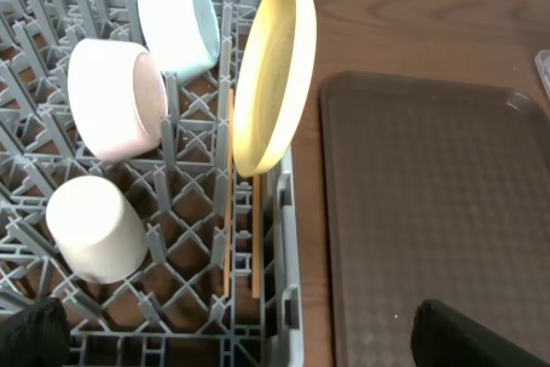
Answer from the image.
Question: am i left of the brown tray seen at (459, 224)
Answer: yes

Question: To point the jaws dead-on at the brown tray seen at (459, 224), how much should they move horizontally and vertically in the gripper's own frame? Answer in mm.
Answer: The gripper should go 249 mm to the right and 162 mm down.

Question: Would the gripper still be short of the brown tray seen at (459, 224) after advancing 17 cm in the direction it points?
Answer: yes

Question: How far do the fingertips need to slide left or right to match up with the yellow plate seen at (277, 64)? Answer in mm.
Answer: Just about 40 mm to the right.

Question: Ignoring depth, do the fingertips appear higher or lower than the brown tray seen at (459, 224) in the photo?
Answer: In the photo, the fingertips appear lower than the brown tray seen at (459, 224).

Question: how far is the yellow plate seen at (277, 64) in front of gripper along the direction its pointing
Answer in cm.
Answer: That'd be 33.5 cm.

